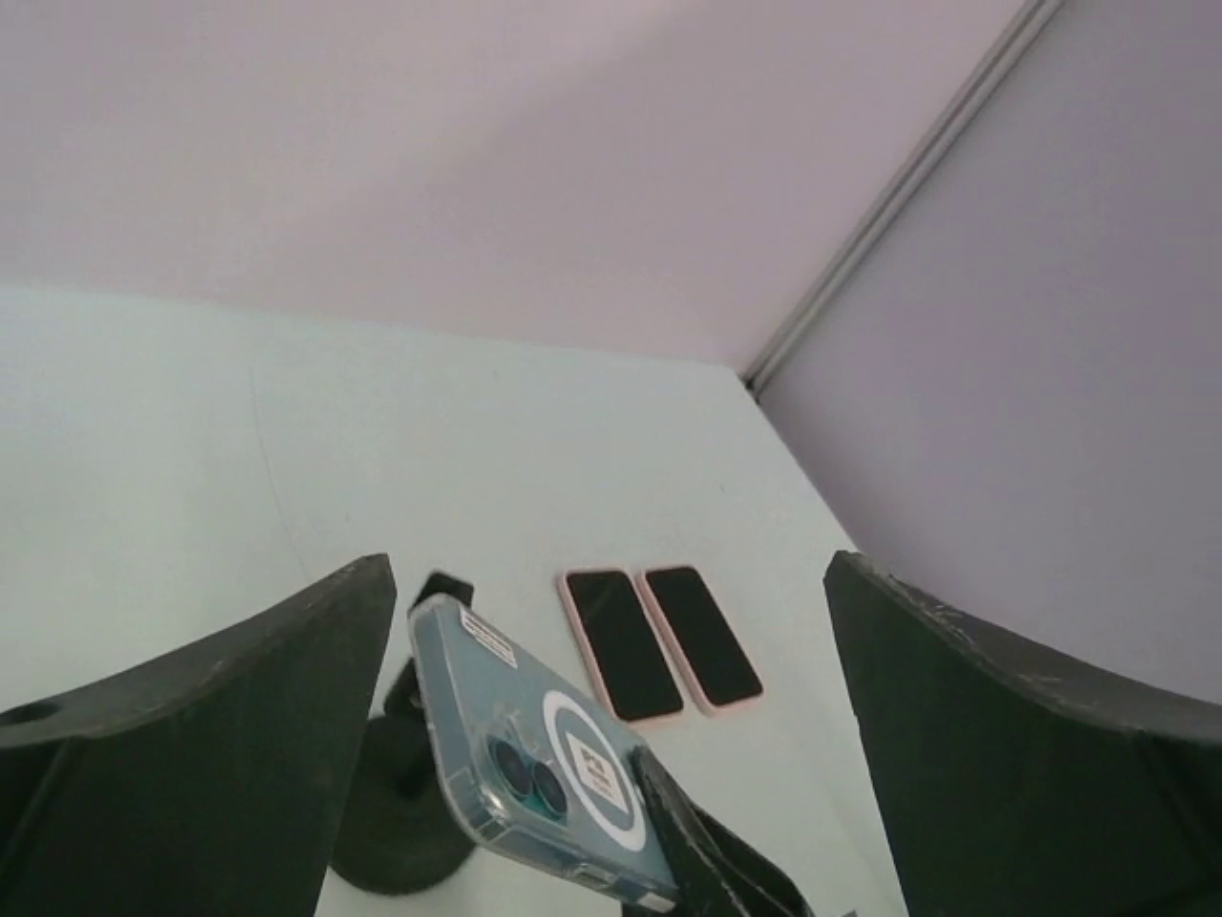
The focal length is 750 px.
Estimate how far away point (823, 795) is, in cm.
63.8
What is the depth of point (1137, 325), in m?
0.768
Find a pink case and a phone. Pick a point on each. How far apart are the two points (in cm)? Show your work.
Pink case: at (707, 705), depth ~ 63.8 cm
Phone: at (617, 640), depth ~ 64.1 cm
Difference across the image ~ 9.5 cm
Depth difference = 64.1 - 63.8 = 0.3 cm
Straight-line distance = sqrt(difference across the image**2 + depth difference**2) = sqrt(9.5**2 + 0.3**2) = 9.5 cm
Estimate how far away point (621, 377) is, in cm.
94.9
